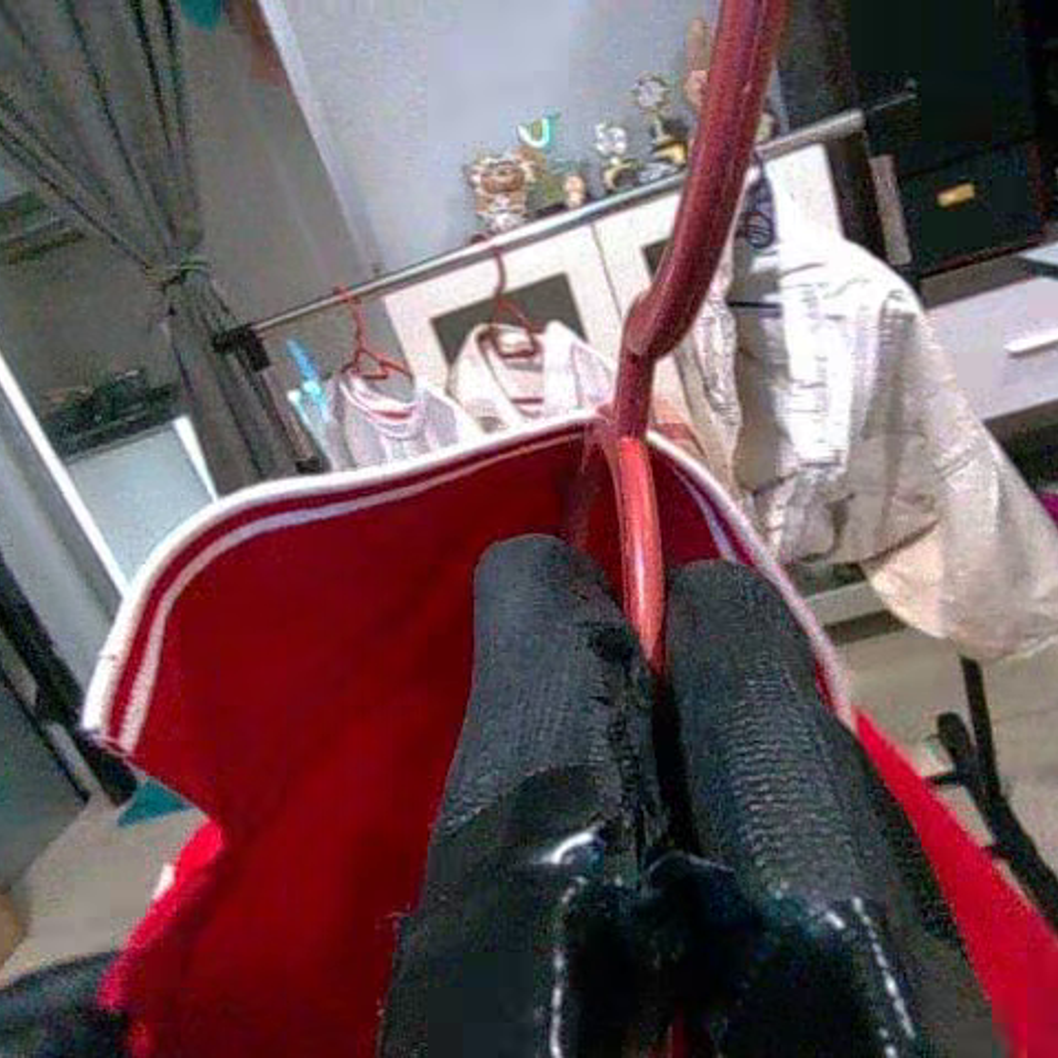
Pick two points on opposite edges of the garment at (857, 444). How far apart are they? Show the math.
True span ≈ 47.4 cm
Edges: (747, 267), (989, 658)
Span in the image = √((989 − 747)² + (658 − 267)²) = 460 px
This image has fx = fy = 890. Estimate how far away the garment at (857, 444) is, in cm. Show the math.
Distance from the camera = focal length × true span ÷ span in the image = 890 × 47.4 ÷ 460 = 91.7 cm
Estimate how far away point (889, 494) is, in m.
0.909
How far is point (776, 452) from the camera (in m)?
1.004
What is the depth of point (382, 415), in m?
0.993
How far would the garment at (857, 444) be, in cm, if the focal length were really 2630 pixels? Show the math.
Distance from the camera = focal length × true span ÷ span in the image = 2630 × 47.4 ÷ 460 = 271.0 cm
